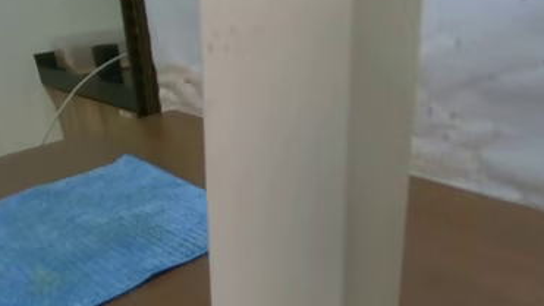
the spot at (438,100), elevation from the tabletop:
90 millimetres
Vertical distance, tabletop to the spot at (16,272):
0 millimetres
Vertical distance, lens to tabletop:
234 millimetres
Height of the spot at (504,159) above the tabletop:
42 millimetres
